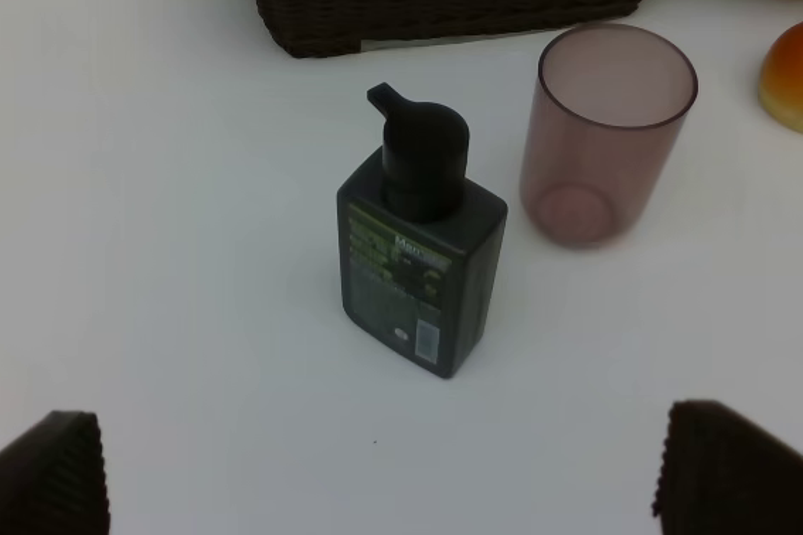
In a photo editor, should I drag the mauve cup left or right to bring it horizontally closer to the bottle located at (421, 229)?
left

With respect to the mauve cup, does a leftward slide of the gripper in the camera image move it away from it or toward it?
away from it

